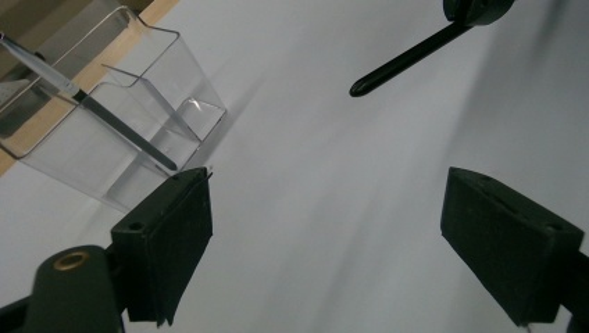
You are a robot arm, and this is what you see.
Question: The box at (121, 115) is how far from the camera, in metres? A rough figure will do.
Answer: 0.20

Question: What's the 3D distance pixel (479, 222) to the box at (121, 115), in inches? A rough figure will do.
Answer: 8

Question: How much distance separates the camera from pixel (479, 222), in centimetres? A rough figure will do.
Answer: 8

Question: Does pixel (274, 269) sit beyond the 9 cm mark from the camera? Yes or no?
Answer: yes

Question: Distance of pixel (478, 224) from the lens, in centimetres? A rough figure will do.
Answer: 8

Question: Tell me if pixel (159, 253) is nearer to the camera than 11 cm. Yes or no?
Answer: yes

